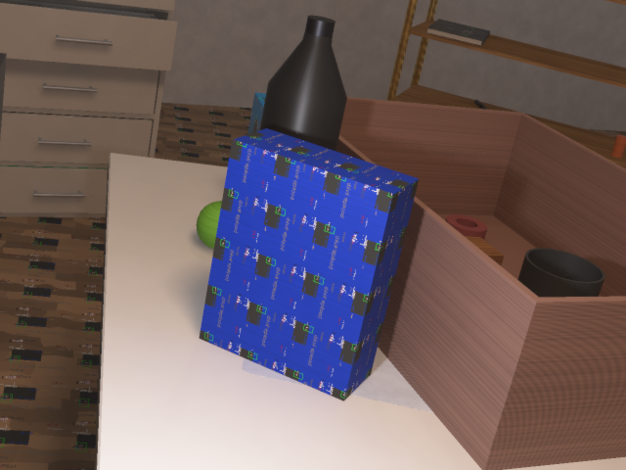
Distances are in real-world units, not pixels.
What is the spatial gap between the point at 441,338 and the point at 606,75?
5.314ft

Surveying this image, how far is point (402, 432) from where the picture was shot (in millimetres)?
883

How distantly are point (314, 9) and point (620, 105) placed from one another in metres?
2.01

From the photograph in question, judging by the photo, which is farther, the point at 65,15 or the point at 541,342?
the point at 65,15

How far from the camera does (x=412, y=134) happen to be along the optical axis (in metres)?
1.38

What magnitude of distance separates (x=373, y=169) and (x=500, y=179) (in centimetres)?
63.6

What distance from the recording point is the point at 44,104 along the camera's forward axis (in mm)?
2613

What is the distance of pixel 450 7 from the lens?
4.54 m

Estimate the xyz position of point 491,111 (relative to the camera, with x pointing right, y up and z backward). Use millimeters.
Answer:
(265, 184, -1419)

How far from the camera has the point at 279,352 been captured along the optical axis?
3.051 ft

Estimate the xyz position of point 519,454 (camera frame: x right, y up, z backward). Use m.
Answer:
(0.186, -0.197, -0.858)

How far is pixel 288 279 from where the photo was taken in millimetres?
904

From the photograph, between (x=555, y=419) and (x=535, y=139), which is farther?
(x=535, y=139)

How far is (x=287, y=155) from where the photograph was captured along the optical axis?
878 millimetres

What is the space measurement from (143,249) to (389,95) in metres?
1.42

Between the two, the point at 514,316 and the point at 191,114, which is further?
the point at 191,114

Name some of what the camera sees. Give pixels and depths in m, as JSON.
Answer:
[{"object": "box", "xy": [305, 259], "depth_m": 0.890}]

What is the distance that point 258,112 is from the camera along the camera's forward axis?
1.21 meters
